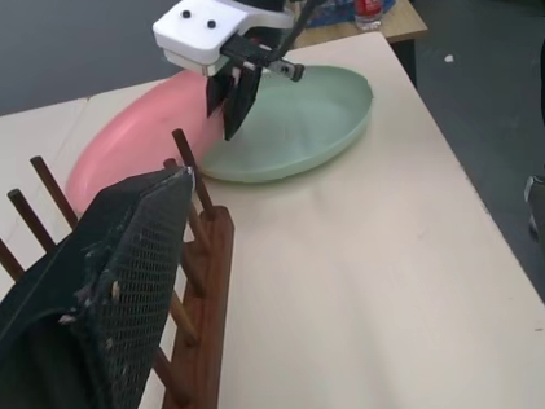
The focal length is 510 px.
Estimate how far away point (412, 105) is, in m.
0.477
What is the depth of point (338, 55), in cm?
58.7
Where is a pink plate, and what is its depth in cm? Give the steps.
Location: (114, 159)
Endpoints: (74, 167), (204, 110)
Span in the image = √((204 − 74)² + (167 − 110)²) = 142 px
Physical span ≈ 10.1 cm
Depth = focal length × physical span ÷ span in the image = 510 × 10.1 ÷ 142 = 36.3 cm
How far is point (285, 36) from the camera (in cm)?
35.3
